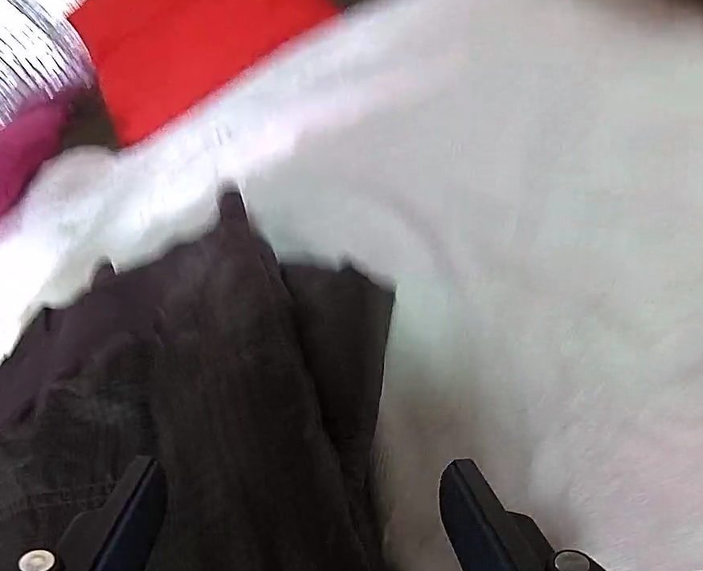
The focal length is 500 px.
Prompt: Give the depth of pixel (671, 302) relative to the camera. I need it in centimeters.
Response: Somewhere near 17.3 cm.

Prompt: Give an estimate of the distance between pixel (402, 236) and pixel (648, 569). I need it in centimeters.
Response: ~19.5 cm

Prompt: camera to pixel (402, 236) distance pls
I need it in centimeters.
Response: Roughly 26.0 cm from the viewpoint.

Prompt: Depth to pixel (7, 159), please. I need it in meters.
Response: That's 0.576 m.

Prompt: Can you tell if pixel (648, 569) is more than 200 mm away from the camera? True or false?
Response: False

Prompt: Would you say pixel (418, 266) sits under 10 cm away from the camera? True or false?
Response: False

